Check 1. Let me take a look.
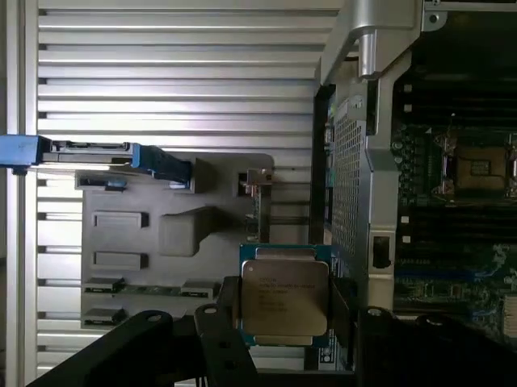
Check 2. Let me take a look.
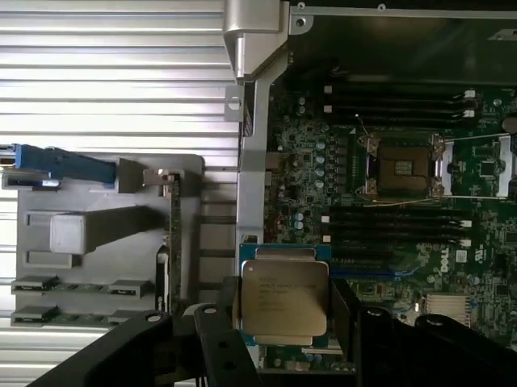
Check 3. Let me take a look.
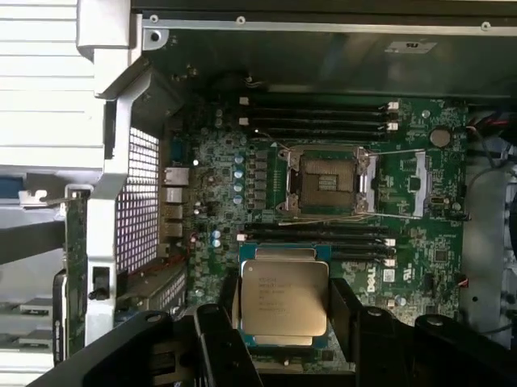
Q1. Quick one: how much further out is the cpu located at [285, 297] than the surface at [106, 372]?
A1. ~6.4 cm

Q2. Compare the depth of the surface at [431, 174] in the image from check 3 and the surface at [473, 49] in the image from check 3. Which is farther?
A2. the surface at [431, 174] in the image from check 3

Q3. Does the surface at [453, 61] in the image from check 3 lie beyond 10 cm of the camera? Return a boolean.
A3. true

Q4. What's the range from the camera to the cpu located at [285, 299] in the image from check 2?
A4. ~13.9 cm

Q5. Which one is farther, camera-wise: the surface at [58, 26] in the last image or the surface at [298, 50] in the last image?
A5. the surface at [58, 26] in the last image

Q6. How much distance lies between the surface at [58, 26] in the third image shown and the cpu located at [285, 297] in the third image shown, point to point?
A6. ~40.2 cm

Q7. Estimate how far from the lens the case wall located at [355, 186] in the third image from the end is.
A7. ~22.9 cm

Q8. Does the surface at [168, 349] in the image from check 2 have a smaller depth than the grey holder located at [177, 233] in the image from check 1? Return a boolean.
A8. true

